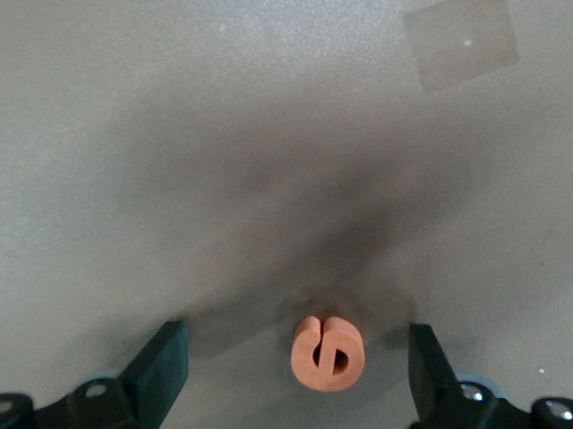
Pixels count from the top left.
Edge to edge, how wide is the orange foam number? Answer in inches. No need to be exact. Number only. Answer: 1
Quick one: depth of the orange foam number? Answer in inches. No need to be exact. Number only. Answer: 6
